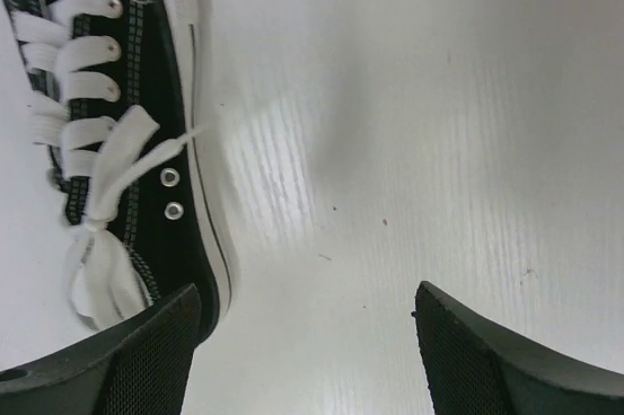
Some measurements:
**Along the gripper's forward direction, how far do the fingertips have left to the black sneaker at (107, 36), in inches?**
3.7 in

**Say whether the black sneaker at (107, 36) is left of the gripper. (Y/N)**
Y

